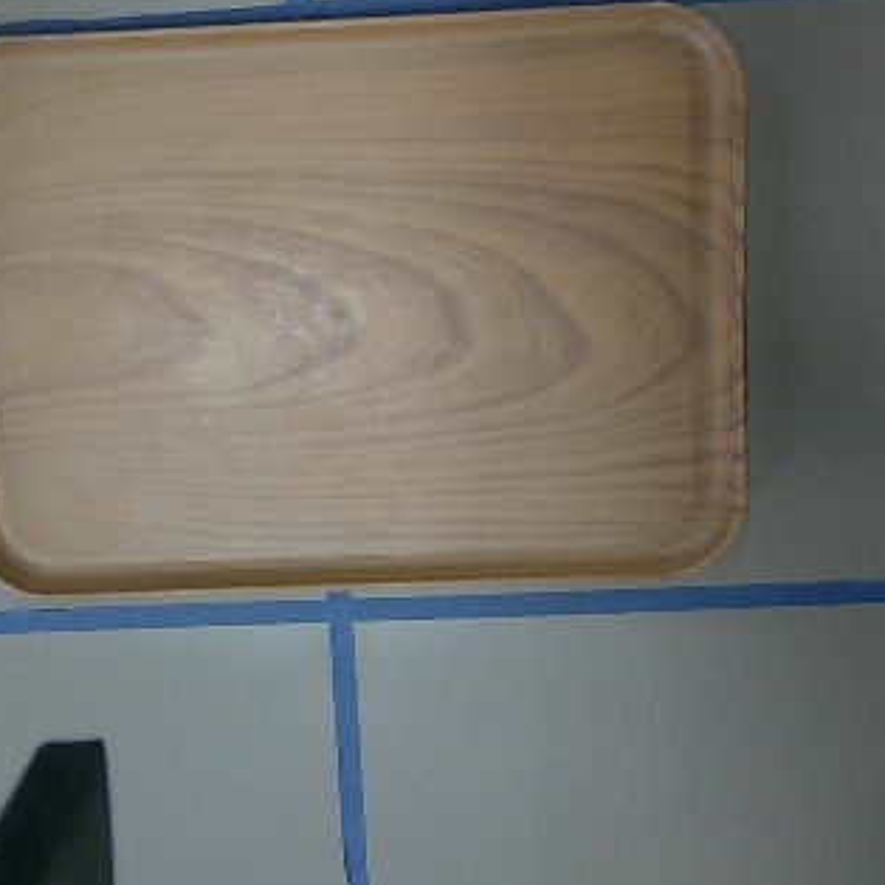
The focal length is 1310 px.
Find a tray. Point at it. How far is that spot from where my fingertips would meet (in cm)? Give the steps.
Where the fingertips would meet: at (497, 769), depth ≈ 16.0 cm
Tray: at (322, 302), depth ≈ 51.4 cm
Ahead = object depth − fingertip depth = 51.4 − 16.0 = 35.4 cm
Right of the fingertips ≈ -4.1 cm
Down from the fingertips ≈ -5.7 cm
Straight-line distance = √(ahead² + right² + down²) = √(35.4² + (-4.1)² + (-5.7)²) = 36.1 cm
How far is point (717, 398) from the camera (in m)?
0.514
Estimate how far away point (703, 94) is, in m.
0.493
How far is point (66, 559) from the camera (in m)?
0.537
